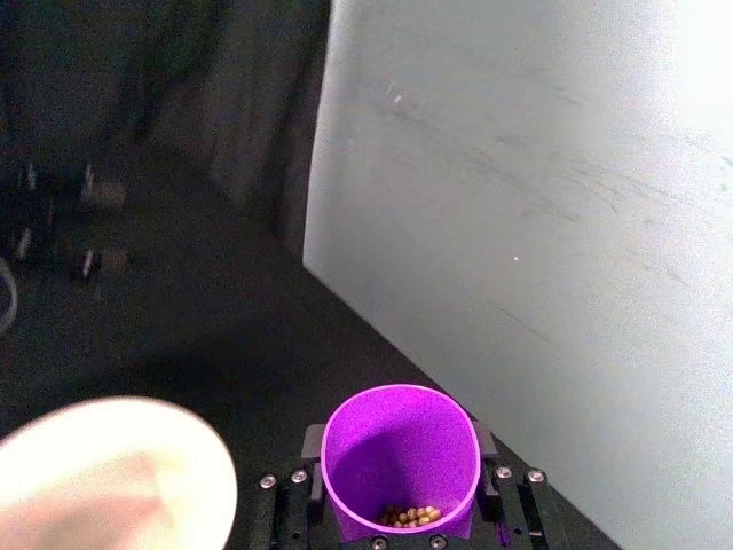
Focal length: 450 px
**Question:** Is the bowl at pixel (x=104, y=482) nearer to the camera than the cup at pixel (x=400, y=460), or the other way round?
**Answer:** The cup

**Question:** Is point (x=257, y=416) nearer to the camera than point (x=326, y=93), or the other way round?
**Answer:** Point (x=257, y=416)

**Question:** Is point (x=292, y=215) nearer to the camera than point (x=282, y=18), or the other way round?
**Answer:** Point (x=282, y=18)

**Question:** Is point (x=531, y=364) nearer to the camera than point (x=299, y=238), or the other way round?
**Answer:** Point (x=531, y=364)

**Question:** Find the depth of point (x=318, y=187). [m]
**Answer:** Approximately 1.002 meters

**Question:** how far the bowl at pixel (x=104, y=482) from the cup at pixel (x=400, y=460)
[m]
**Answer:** Approximately 0.225 meters

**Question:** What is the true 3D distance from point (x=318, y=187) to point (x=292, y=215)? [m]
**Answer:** Approximately 0.125 meters

